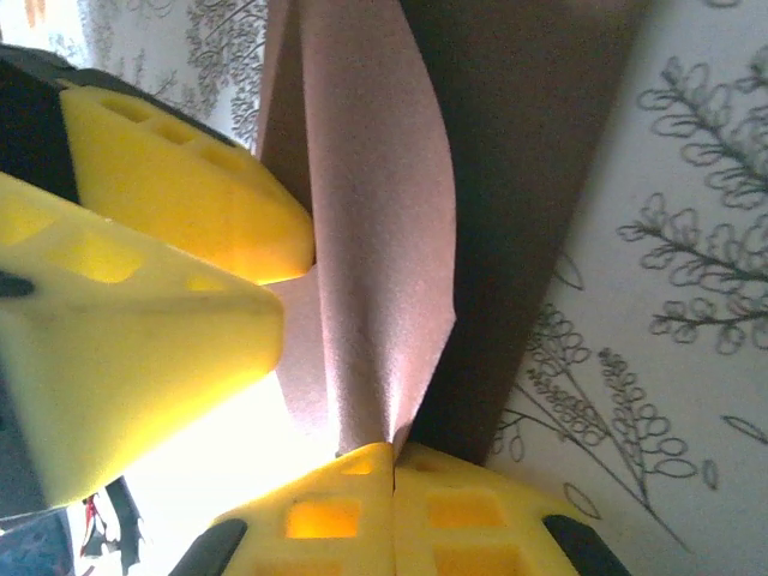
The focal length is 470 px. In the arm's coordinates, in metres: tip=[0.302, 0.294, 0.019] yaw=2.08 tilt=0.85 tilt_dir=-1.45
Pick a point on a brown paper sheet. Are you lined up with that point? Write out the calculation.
Brown paper sheet: at (523, 75)
Spot straight below the gripper: (421, 451)
Gap right in the picture ~ 0.023 m
Gap up in the picture ~ 0.071 m
Picture right, in the arm's axes = (cos(yaw), sin(yaw)) = (cos(2.08), sin(2.08)) = (-0.487, 0.873)
Picture up, in the arm's axes = (-sin(yaw), cos(yaw)) = (-0.873, -0.487)
Move = gap right * picture right + gap up * picture up = 0.023 * (-0.487, 0.873) + 0.071 * (-0.873, -0.487) = (-0.073, -0.014) m
Goal = tip + move = (0.302, 0.294) + (-0.073, -0.014) = (0.229, 0.280) m
Distance to move = sqrt((-0.073)**2 + (-0.014)**2) = 0.074 m
Lined up (within 0.02 m)? 0.074 >= 0.02, so no
